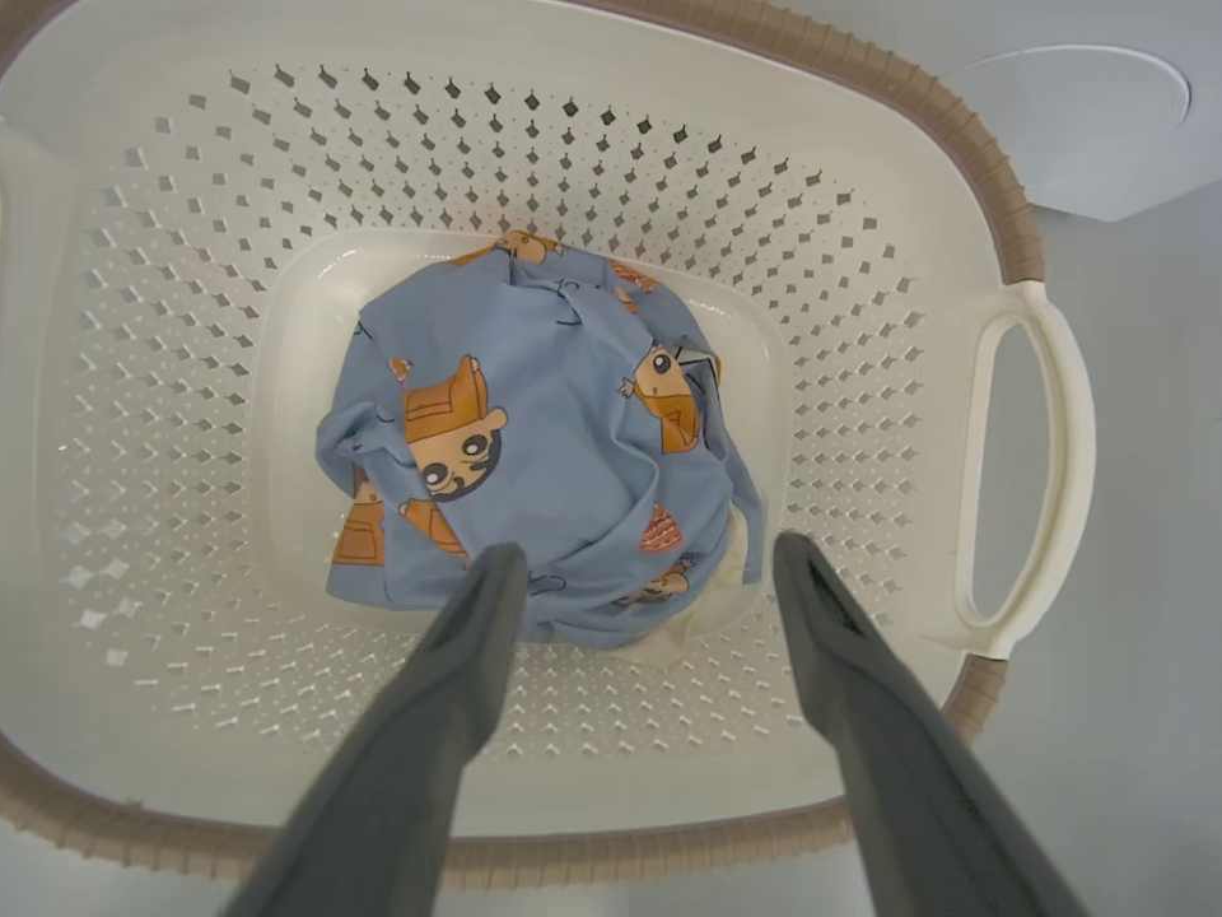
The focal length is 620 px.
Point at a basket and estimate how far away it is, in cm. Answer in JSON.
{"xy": [899, 116], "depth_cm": 18.0}
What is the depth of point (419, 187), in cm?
24.9
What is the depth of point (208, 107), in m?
0.186
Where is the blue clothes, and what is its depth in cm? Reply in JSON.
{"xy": [556, 432], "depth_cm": 23.8}
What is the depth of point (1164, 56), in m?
0.199
